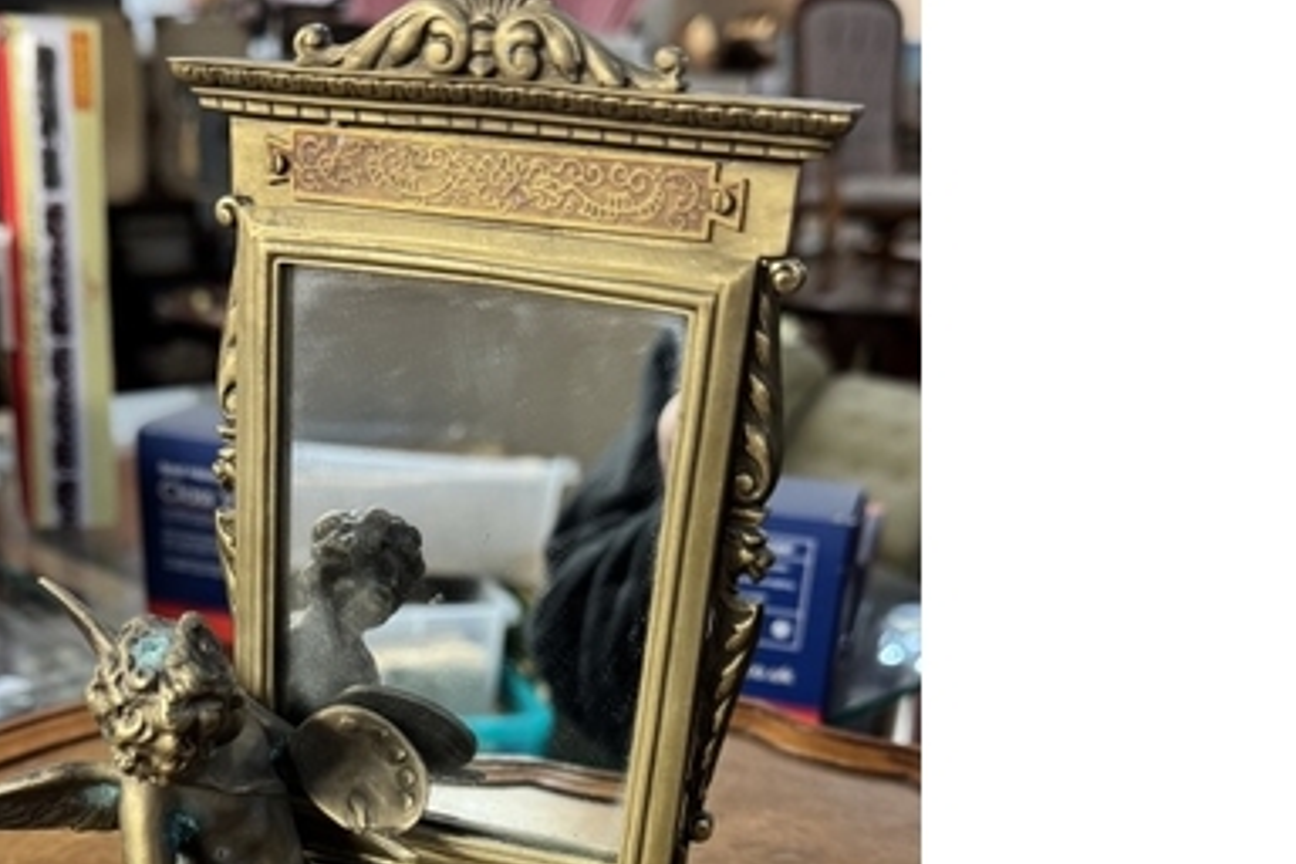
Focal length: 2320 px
How much distance separates the camera from the scrollwork ornament seen at <487, 21>? Tell me briefly.
It's about 42.3 cm away.

Need depth of the ornate brass mirror stand seen at <416, 413> from the camera. Tell me briefly.
Somewhere near 47.1 cm.

How far off is the mirror glass seen at <487, 521> from whoever took this picture? Tell me briefly.
Close to 49.8 cm.

